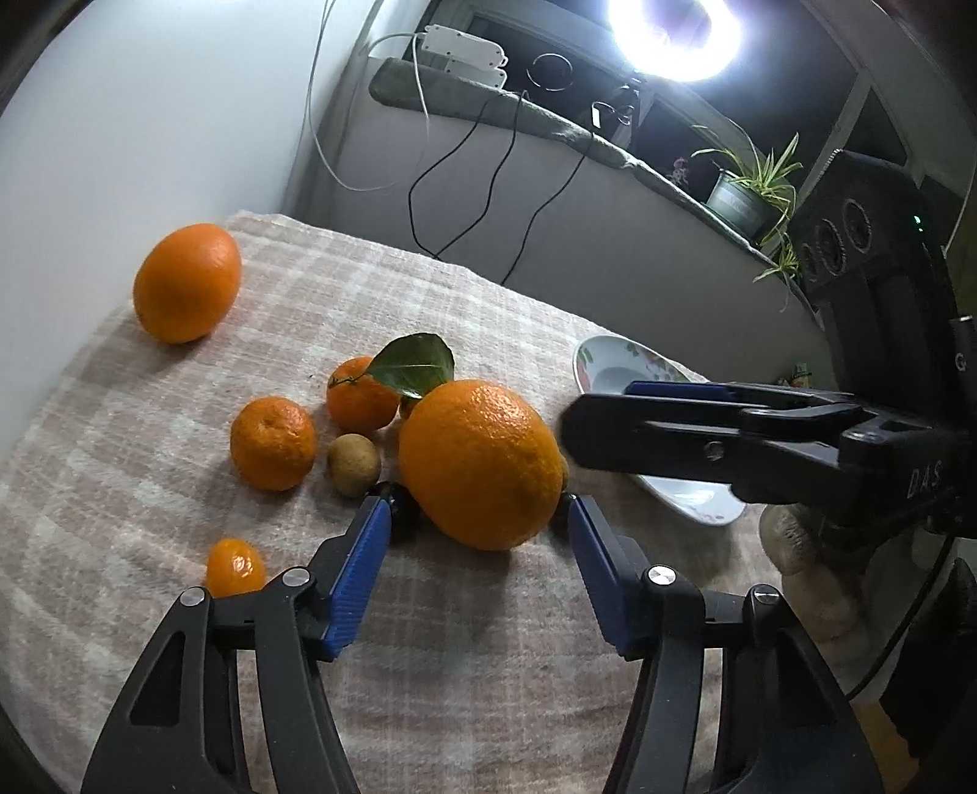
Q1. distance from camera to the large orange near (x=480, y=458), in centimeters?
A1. 12.6

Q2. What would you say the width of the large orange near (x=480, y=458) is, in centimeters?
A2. 5.5

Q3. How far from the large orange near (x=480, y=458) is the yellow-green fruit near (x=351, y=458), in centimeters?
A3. 6.0

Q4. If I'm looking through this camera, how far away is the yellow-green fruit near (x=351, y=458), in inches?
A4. 5.9

